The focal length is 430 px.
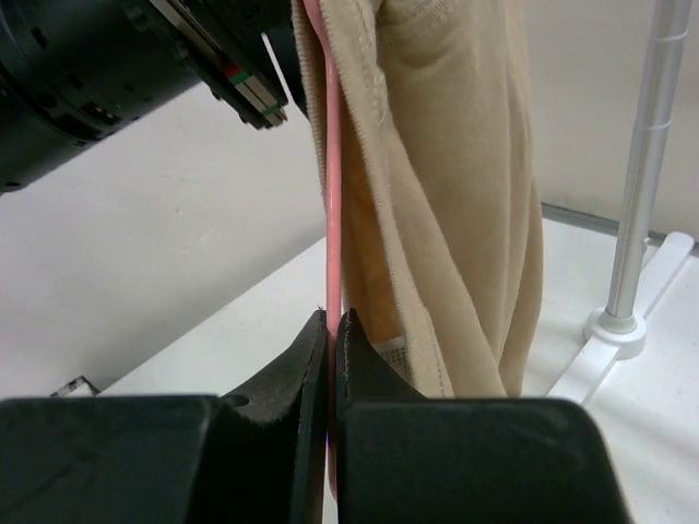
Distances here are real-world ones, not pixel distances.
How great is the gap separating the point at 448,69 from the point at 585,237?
0.58 m

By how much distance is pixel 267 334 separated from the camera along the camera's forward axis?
0.67 m

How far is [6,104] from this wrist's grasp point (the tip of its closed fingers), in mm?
140

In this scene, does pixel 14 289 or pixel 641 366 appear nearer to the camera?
pixel 641 366

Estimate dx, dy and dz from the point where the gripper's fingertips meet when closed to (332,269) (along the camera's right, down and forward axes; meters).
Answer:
(0.000, -0.018, -0.023)

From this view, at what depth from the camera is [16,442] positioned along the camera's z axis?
0.03 m

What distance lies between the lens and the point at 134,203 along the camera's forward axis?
0.67 metres

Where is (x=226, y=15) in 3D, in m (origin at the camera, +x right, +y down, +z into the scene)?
(-0.036, -0.072, 0.124)

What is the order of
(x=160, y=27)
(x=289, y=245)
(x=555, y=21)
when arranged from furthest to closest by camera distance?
(x=289, y=245) → (x=555, y=21) → (x=160, y=27)

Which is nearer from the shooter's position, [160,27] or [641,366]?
[160,27]

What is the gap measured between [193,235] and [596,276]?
62.1 cm

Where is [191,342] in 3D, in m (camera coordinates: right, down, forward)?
(-0.264, 0.127, 0.709)

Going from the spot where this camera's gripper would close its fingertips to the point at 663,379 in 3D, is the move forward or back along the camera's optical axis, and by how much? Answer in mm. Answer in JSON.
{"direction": "forward", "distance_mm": 283}

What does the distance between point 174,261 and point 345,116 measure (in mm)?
684

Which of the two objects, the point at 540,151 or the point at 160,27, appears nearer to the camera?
the point at 160,27

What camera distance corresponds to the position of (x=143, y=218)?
2.233ft

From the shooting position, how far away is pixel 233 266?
799 mm

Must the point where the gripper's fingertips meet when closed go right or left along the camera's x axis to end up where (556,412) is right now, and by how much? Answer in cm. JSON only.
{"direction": "right", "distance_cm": 2.1}

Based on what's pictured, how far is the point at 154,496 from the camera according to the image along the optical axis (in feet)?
0.10

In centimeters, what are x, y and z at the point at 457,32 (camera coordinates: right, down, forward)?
(3.5, -7.8, 14.2)

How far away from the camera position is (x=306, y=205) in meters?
0.84

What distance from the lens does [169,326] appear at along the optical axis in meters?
0.77

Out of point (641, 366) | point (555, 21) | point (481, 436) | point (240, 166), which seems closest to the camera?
point (481, 436)

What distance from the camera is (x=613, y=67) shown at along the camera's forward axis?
539 millimetres

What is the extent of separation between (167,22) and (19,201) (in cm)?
60.4

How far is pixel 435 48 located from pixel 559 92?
56.7 centimetres

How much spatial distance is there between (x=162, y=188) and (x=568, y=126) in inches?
24.57
